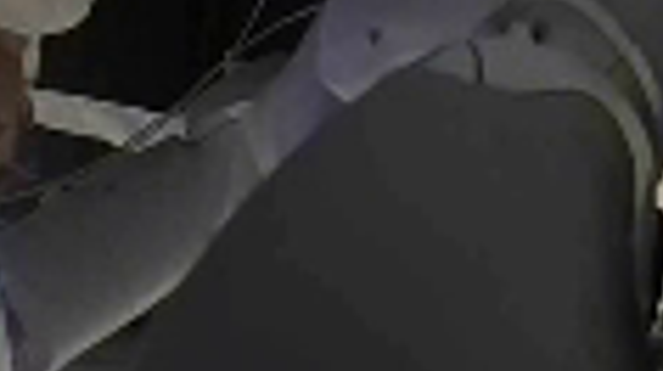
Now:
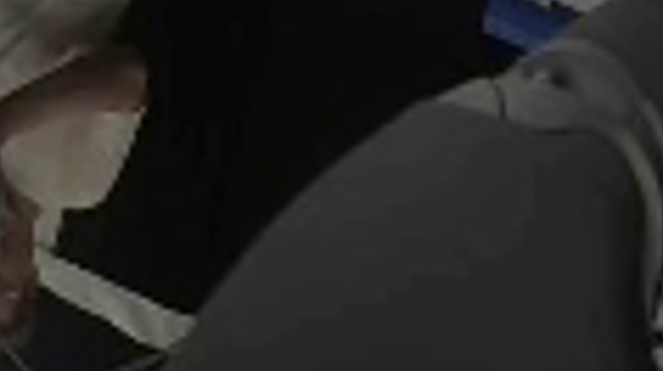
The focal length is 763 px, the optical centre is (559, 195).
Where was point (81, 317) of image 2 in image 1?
[72, 141]
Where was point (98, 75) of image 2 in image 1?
out of view
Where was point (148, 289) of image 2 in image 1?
[137, 97]
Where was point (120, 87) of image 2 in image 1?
out of view
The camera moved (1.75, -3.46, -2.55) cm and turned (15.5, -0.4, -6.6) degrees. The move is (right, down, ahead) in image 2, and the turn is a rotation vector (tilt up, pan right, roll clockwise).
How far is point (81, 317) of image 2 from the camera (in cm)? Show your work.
Match in image 1: (72, 141)
Lens distortion: too large to triangulate
Depth by eye ≈ 170.3 cm
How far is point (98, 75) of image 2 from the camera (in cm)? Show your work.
Match in image 1: out of view, so can't triangulate
Depth by eye ≈ 122.3 cm
